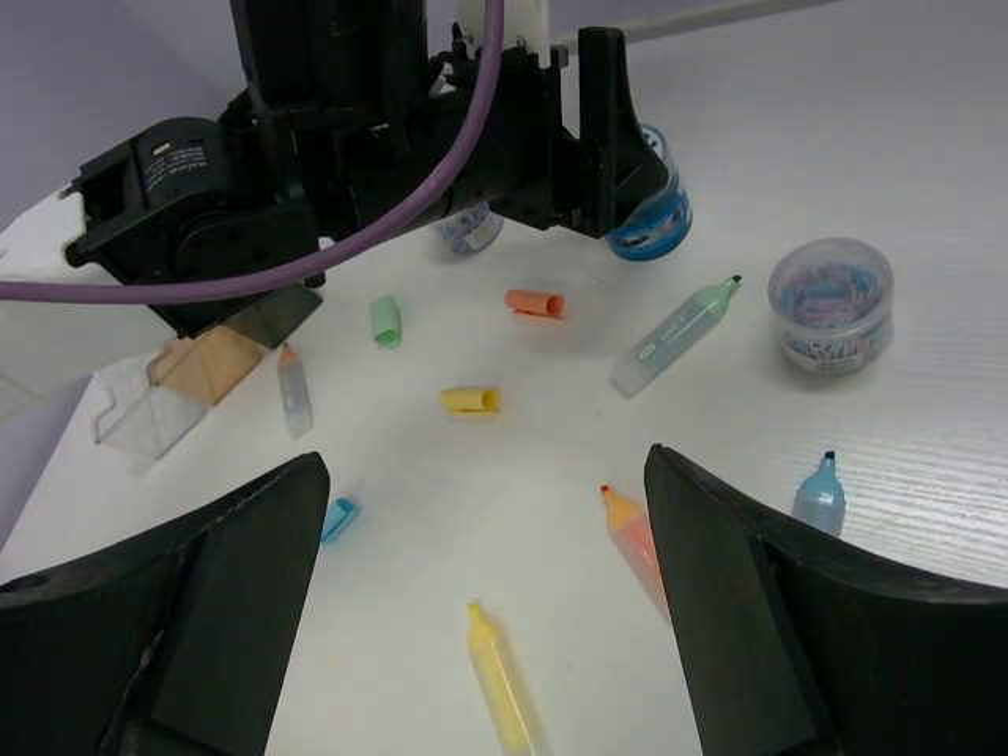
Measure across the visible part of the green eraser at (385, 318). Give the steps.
Physical span ≈ 4.4 cm
Endpoints: (383, 296), (388, 346)
Span in the image = √((388 − 383)² + (346 − 296)²) = 50 px
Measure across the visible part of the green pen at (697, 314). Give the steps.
Physical span ≈ 10.7 cm
Endpoints: (616, 387), (741, 276)
Span in the image = √((741 − 616)² + (387 − 276)²) = 167 px
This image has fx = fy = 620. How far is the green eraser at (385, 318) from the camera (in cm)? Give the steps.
Depth = focal length × physical span ÷ span in the image = 620 × 4.4 ÷ 50 = 54.6 cm
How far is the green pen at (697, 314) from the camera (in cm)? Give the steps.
Depth = focal length × physical span ÷ span in the image = 620 × 10.7 ÷ 167 = 39.7 cm
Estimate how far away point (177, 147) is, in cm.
25.1
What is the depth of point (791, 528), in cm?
9.3
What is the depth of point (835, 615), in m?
0.063
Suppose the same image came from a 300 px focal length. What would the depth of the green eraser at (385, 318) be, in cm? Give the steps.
Depth = focal length × physical span ÷ span in the image = 300 × 4.4 ÷ 50 = 26.4 cm
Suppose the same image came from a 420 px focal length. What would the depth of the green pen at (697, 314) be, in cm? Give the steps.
Depth = focal length × physical span ÷ span in the image = 420 × 10.7 ÷ 167 = 26.9 cm
